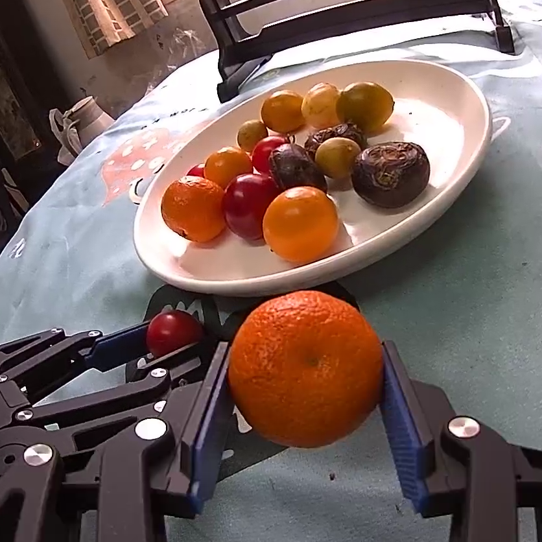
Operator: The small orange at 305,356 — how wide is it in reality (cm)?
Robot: 4.1
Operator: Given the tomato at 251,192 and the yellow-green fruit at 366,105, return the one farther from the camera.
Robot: yellow-green fruit
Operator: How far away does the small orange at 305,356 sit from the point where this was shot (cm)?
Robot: 9.9
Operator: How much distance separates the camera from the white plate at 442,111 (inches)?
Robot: 10.4
